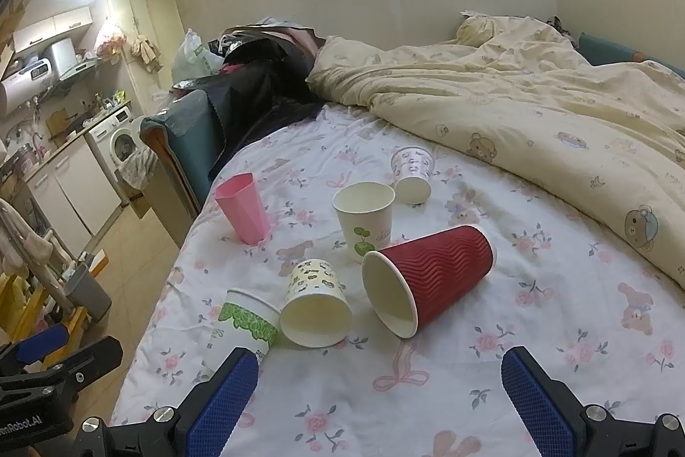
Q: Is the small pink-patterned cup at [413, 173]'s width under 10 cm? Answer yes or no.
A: yes
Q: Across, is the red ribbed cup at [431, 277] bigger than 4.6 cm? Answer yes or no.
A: yes
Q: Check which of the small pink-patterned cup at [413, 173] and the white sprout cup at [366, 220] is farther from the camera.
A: Looks like the small pink-patterned cup.
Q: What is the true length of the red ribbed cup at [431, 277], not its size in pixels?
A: About 13.7 cm, I think.
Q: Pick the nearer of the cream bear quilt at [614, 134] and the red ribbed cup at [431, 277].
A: the red ribbed cup
